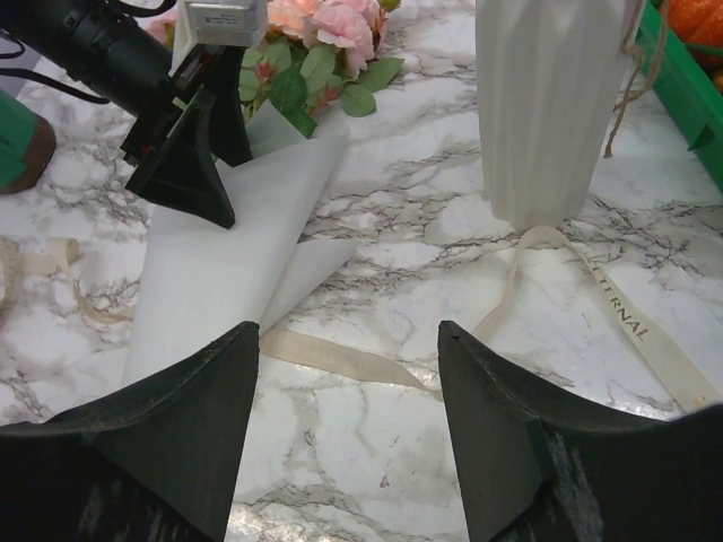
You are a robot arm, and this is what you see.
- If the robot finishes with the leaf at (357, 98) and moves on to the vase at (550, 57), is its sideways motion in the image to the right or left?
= right
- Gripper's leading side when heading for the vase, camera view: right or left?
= right
